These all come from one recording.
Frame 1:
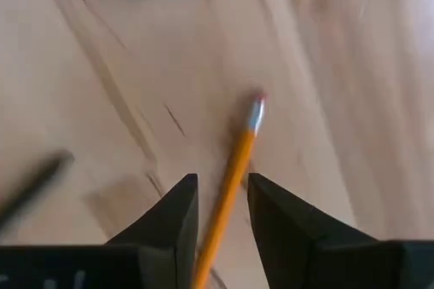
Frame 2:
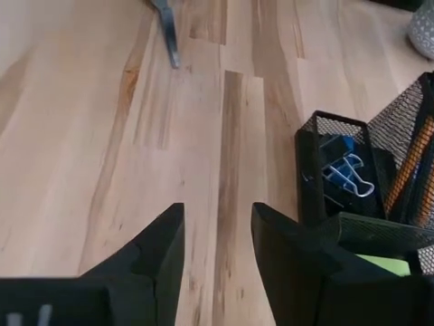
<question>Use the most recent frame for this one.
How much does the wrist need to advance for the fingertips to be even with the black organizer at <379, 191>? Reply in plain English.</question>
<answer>Looks like 0.116 m.</answer>
